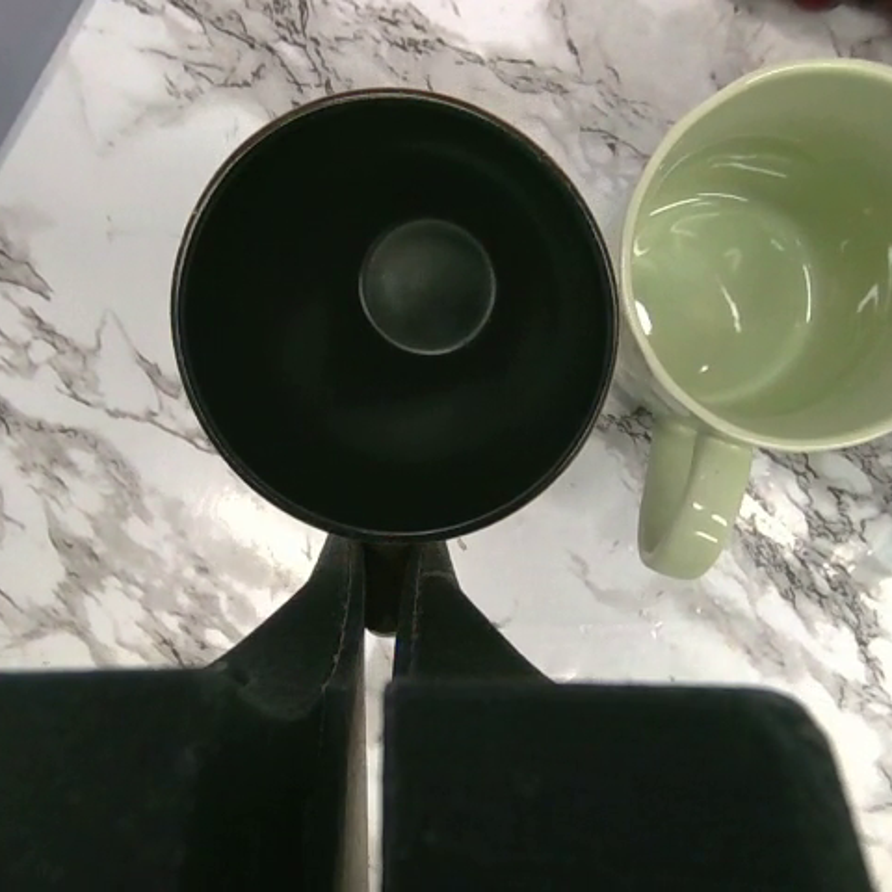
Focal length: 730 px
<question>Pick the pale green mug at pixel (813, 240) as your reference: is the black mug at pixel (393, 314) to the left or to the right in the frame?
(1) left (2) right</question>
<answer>1</answer>
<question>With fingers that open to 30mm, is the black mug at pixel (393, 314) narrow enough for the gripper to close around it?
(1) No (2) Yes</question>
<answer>1</answer>
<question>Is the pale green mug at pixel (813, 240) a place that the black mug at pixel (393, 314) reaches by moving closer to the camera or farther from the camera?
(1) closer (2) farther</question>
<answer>2</answer>
